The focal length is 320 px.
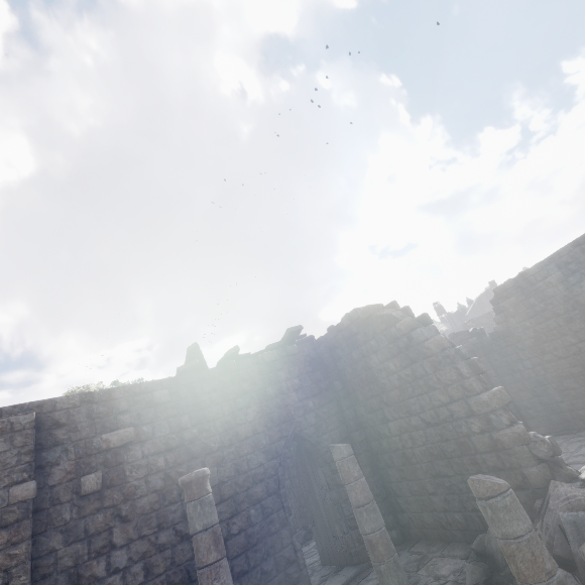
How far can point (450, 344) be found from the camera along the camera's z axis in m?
8.76

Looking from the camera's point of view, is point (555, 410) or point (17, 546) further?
point (555, 410)

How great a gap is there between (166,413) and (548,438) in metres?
9.51

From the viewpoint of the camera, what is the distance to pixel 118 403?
8.98m

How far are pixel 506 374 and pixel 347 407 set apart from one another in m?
9.90

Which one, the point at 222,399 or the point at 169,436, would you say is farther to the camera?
the point at 222,399

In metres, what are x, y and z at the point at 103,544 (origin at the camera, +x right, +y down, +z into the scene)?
(-4.22, 5.64, 7.44)

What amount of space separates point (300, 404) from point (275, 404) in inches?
35.7

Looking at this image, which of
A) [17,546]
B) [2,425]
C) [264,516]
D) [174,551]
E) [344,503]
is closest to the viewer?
[17,546]

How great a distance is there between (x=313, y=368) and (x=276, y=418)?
2.42 meters

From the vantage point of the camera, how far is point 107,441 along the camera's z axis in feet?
27.4

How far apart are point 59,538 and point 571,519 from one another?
10112 millimetres

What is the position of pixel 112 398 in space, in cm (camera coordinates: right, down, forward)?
(-491, 292, 897)

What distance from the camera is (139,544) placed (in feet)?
25.3

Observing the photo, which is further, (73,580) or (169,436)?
(169,436)

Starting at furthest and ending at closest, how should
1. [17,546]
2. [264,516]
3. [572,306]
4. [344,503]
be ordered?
[572,306], [344,503], [264,516], [17,546]

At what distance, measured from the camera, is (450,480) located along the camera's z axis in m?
8.66

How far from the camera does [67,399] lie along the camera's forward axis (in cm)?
848

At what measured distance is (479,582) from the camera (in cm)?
678

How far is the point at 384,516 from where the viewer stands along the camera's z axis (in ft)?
33.7

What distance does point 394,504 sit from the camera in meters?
10.3

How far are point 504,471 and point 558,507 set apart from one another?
4.37 feet

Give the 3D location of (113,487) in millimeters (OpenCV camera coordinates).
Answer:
(-4333, 4745, 8024)
